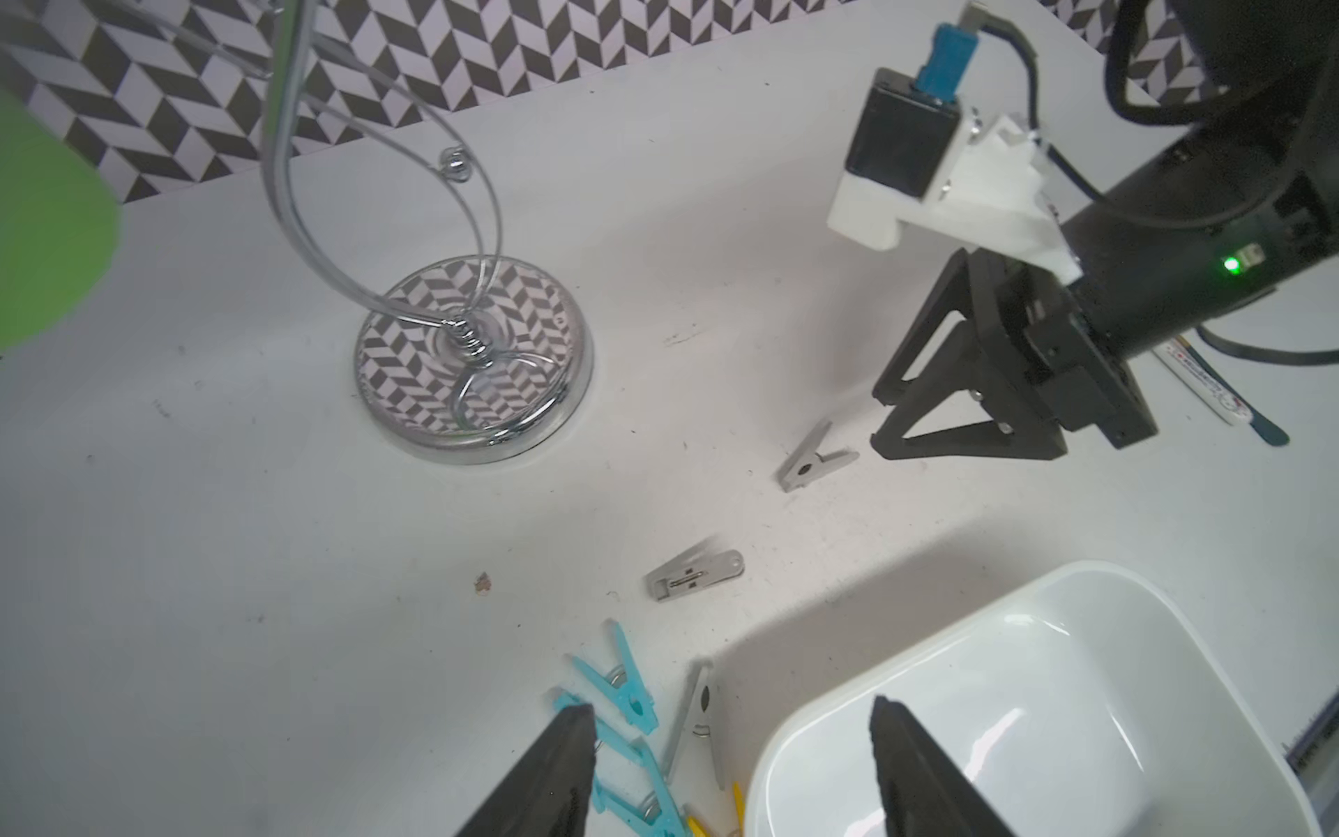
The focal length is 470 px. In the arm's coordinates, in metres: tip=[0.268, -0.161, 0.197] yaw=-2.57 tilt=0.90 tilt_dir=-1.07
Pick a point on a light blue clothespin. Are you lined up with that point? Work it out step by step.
Light blue clothespin: at (621, 687)
Going straight down, the gripper lands at: (671, 683)
Offset right in the image ≈ -0.029 m
Offset up in the image ≈ -0.002 m
Image right, in the arm's axes = (cos(yaw), sin(yaw)) = (cos(-2.57), sin(-2.57)) = (-0.841, -0.541)
Image up, in the arm's axes = (-sin(yaw), cos(yaw)) = (0.541, -0.841)
Move = offset right × image right + offset up × image up = -0.029 × (-0.841, -0.541) + (-0.002) × (0.541, -0.841) = (0.023, 0.017) m
New position = tip + move = (0.268, -0.161) + (0.023, 0.017) = (0.291, -0.144) m
Length of the move = √(0.023² + 0.017²) = 0.029 m
Lined up (within 0.02 m)? 0.029 ≥ 0.02, so no
